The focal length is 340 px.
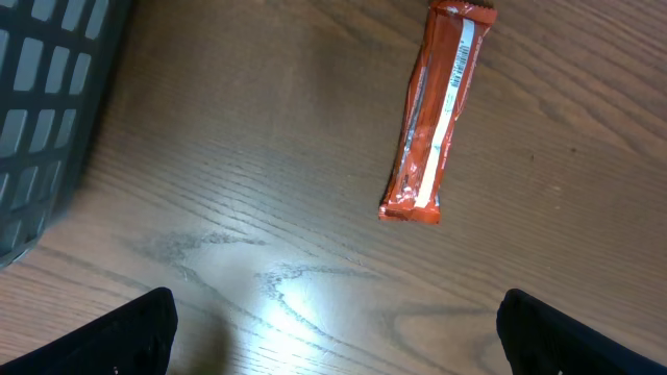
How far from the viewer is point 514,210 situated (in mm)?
302

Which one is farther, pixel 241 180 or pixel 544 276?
pixel 544 276

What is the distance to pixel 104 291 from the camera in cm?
29.1

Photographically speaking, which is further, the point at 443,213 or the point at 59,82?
the point at 443,213

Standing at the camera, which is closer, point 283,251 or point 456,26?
point 456,26

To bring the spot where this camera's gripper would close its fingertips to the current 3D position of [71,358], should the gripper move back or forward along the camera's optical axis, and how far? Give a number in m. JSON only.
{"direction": "back", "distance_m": 0.034}

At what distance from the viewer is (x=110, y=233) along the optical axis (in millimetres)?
282

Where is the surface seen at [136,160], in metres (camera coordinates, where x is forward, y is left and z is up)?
(0.272, 0.162, 0.022)

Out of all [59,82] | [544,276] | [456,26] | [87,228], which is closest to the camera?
[59,82]

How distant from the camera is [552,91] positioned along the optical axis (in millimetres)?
284

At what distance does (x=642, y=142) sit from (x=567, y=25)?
0.126 m

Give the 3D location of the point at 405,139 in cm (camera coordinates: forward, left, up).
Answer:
(26.7, -5.5, 3.9)

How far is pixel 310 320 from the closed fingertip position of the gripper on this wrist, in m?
0.232

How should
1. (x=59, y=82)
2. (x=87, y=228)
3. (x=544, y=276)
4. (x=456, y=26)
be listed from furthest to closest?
(x=544, y=276) → (x=87, y=228) → (x=456, y=26) → (x=59, y=82)

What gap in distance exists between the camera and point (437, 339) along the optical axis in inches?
12.64

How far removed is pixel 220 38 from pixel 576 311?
1.331ft

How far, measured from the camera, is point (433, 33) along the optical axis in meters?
0.255

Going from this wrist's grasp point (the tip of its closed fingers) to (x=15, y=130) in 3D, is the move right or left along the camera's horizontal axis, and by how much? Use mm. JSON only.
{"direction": "left", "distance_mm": 164}

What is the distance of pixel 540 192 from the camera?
300mm

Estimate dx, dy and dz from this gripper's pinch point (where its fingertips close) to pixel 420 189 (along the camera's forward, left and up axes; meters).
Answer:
(0.174, -0.068, 0.033)

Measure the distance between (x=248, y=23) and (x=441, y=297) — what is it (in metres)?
0.287

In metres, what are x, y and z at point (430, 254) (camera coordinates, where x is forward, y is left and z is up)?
(0.305, -0.085, -0.060)

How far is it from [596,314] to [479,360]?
12.3 cm

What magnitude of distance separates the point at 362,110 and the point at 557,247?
22.1 centimetres

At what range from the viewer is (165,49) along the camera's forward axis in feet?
0.848

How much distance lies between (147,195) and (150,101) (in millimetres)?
76

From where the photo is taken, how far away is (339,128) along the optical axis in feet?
0.913
